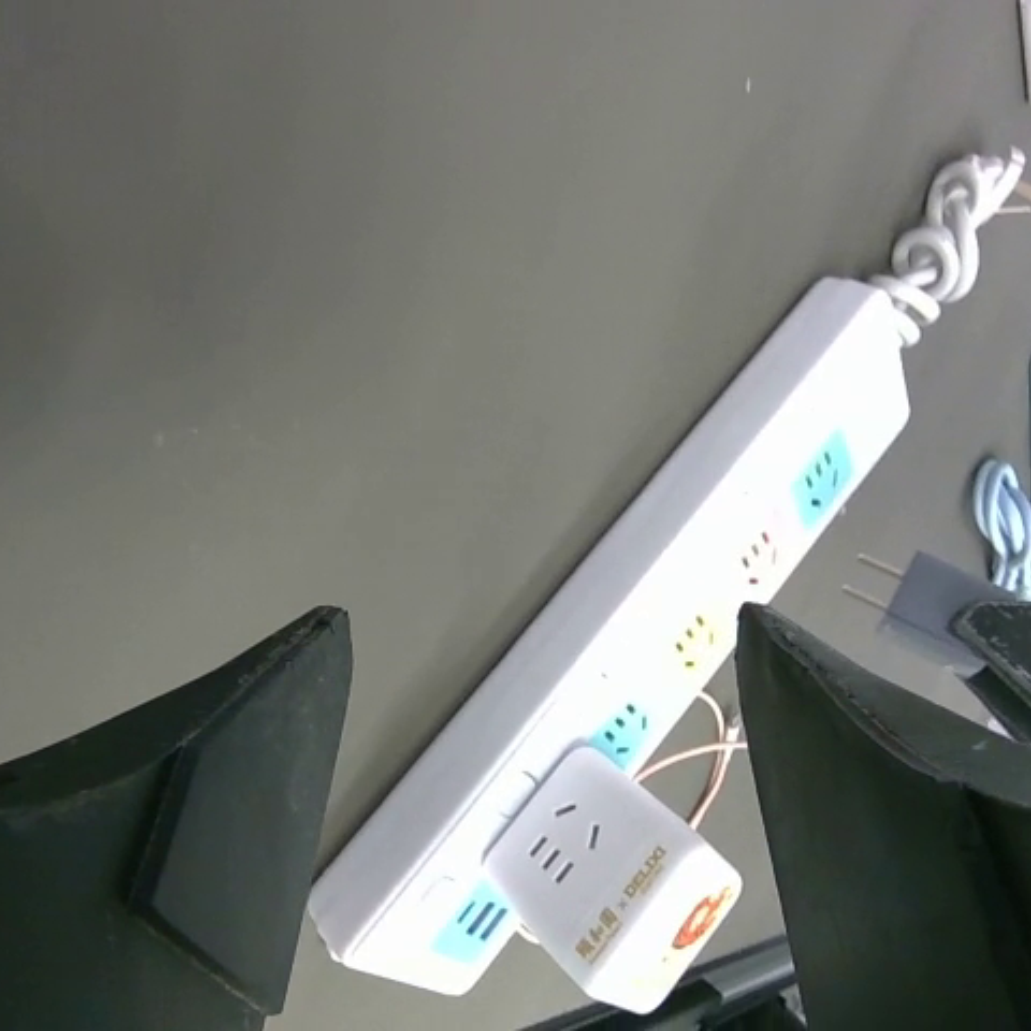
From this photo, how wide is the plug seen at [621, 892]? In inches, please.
2.9

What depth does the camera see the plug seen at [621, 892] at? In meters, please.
0.243

